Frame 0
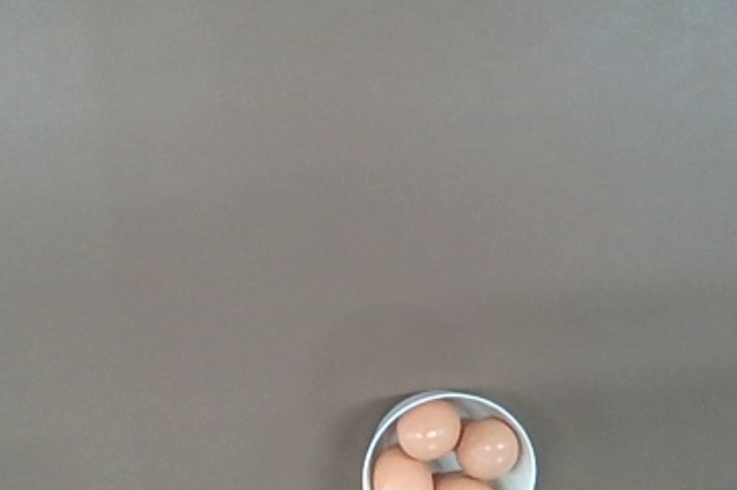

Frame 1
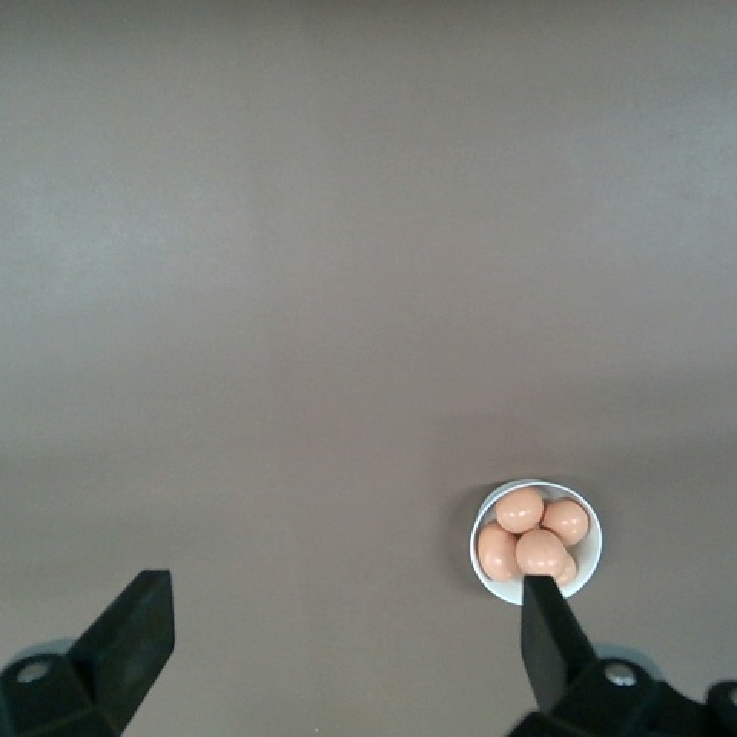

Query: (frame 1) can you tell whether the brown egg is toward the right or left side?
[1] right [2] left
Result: 1
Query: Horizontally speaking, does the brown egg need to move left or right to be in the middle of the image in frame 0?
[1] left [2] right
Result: 1
